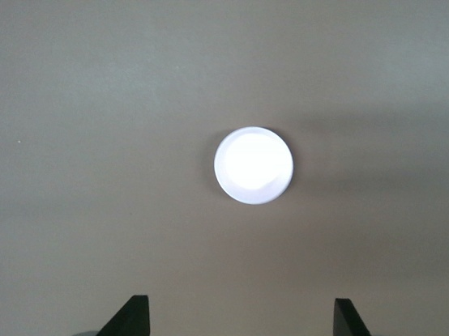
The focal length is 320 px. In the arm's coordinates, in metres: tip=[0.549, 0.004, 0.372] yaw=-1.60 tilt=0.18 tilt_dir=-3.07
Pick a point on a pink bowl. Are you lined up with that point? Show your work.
Pink bowl: at (254, 164)
Where the gripper would land: (251, 176)
Gap right in the image ≈ 0.005 m
Gap up in the image ≈ 0.019 m
Image right, in the arm's axes = (cos(yaw), sin(yaw)) = (cos(-1.60), sin(-1.60)) = (-0.029, -1.000)
Image up, in the arm's axes = (-sin(yaw), cos(yaw)) = (1.000, -0.029)
Move = gap right × image right + gap up × image up = 0.005 × (-0.029, -1.000) + 0.019 × (1.000, -0.029) = (0.019, -0.006) m
New position = tip + move = (0.549, 0.004) + (0.019, -0.006) = (0.568, -0.002) m
Distance to move = √(0.019² + (-0.006)²) = 0.01992 m
Lined up (within 0.02 m)? 0.01992 < 0.02, so yes
